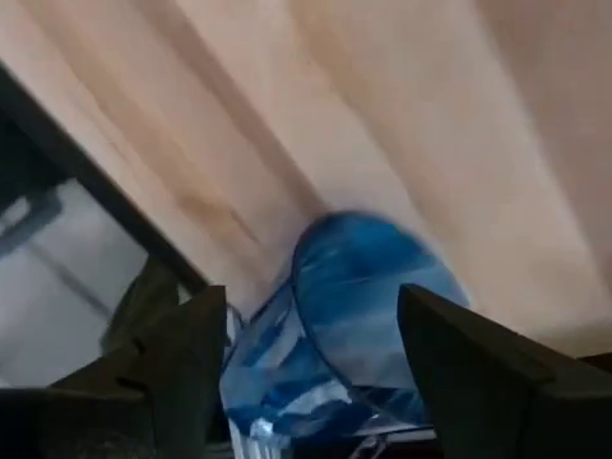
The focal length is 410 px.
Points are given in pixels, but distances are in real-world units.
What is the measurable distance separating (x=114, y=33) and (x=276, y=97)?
0.245ft

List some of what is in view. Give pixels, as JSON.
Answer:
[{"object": "cup", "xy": [353, 318]}]

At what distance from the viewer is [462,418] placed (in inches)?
3.09

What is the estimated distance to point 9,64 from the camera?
0.621ft

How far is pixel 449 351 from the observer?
0.269ft

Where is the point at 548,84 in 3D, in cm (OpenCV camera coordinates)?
(8.4, -5.0, 14.8)

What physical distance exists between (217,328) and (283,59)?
0.12 m

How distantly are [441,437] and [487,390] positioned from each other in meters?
0.02

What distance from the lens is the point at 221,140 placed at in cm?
19.0

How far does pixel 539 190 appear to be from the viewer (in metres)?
0.17

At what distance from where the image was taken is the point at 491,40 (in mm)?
143

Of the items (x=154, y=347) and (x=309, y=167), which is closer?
(x=154, y=347)

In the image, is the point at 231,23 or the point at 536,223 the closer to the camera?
the point at 231,23

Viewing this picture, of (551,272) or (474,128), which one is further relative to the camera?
(551,272)

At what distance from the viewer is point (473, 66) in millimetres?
150

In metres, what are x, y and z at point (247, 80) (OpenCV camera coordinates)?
(-0.024, -0.062, 0.170)

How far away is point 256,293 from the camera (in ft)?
0.81

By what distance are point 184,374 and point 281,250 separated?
6.04 inches
